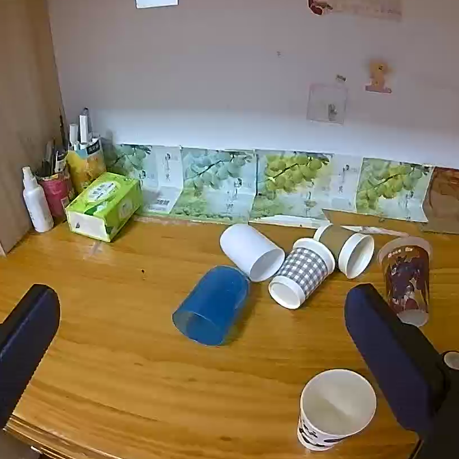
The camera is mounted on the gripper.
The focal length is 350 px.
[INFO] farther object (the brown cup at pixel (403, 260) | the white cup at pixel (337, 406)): brown cup
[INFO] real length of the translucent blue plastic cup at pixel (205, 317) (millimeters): 109
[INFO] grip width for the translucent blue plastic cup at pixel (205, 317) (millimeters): 65
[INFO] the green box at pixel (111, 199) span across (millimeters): 142
